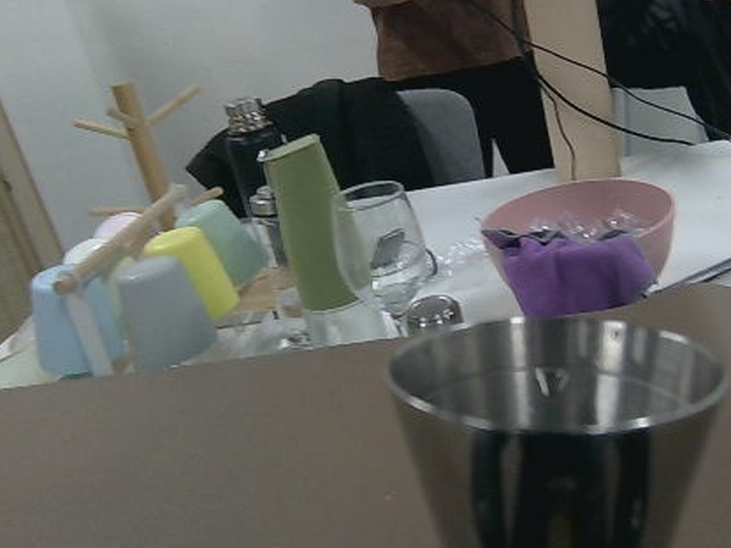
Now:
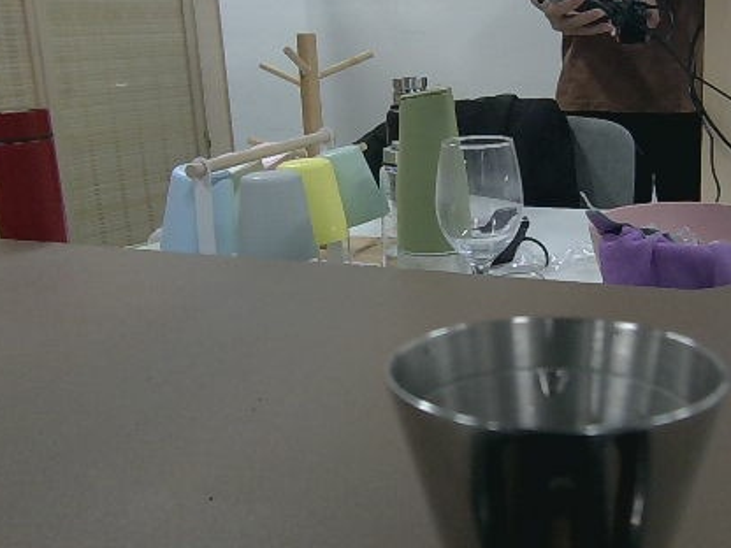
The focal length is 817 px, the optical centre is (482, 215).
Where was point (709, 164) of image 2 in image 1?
[556, 127]
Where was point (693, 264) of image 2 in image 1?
[597, 266]
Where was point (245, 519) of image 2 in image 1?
out of view
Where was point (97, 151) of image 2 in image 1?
out of view
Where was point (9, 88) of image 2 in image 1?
out of view
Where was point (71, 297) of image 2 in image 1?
out of view
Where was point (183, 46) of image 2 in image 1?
out of view
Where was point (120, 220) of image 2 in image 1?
out of view
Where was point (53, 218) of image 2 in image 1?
out of view
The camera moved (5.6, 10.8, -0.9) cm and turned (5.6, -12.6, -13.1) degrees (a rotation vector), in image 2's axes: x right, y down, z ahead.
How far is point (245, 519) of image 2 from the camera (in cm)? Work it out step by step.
In image 1: out of view, so can't triangulate
Estimated depth ~ 32.2 cm
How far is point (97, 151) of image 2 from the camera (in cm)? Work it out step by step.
In image 1: out of view, so can't triangulate
Estimated depth ~ 176.5 cm
